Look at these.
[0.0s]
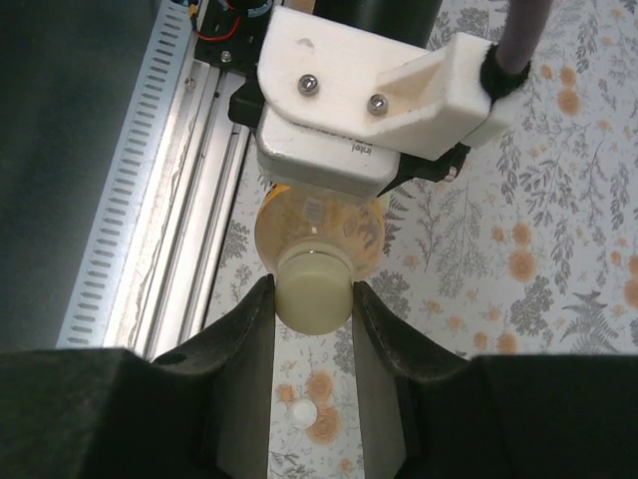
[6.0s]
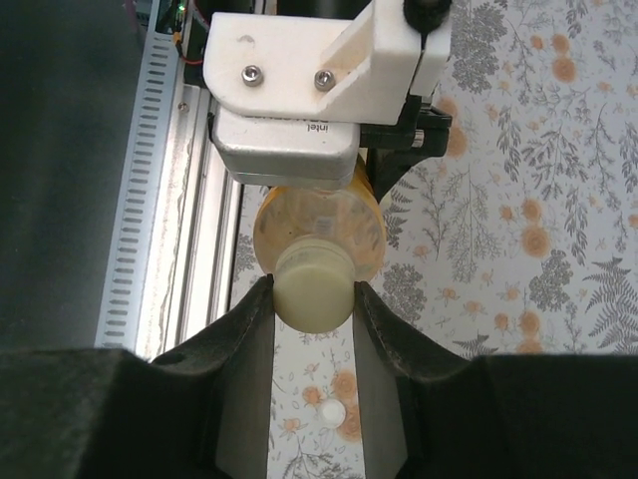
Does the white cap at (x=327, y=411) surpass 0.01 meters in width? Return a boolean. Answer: true
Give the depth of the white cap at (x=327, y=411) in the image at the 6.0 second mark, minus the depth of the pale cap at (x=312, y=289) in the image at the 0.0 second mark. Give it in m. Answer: 0.288 meters
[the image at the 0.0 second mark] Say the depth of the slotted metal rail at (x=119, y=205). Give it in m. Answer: 0.408 meters
